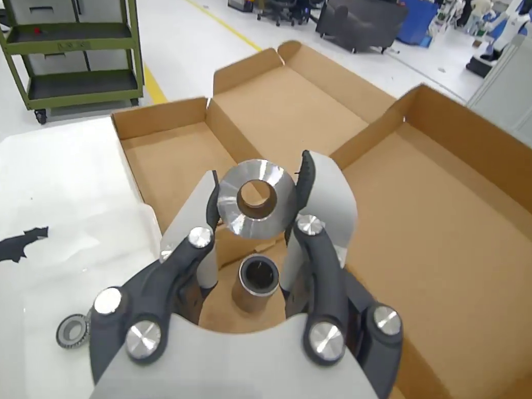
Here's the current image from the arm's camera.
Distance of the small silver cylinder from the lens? Its depth is about 30.1 cm.
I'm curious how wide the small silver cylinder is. I'd put it at 4.6 cm.
